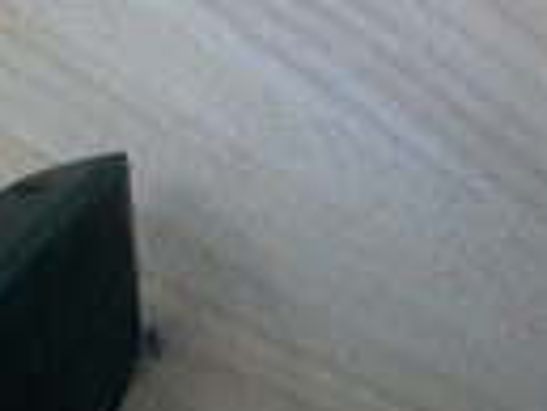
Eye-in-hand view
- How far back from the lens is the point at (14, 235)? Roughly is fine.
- 78 millimeters or so.
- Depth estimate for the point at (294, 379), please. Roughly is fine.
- Approximately 105 millimeters.
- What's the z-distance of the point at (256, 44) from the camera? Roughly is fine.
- Close to 123 millimeters.
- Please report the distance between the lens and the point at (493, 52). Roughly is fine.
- It's about 117 millimeters away.
